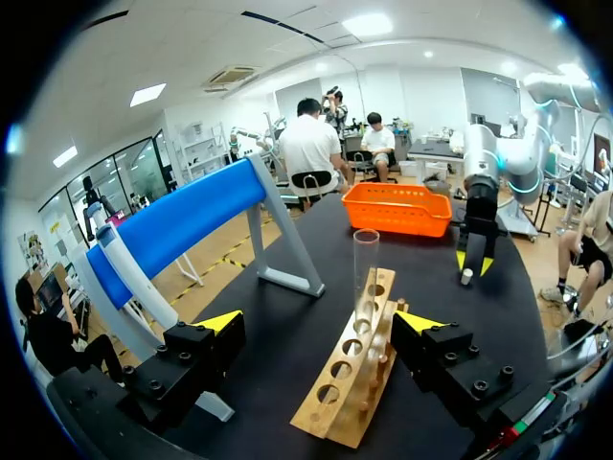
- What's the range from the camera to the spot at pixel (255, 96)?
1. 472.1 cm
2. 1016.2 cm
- 1
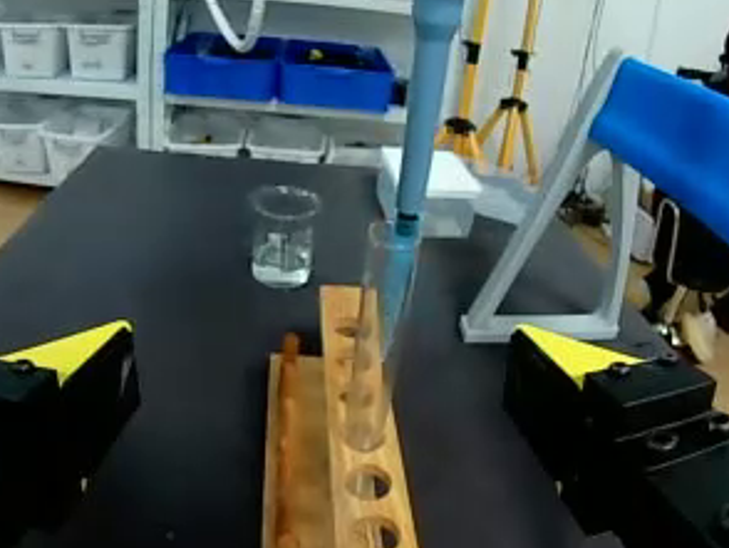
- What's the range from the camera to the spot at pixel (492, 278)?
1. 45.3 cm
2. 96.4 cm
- 1
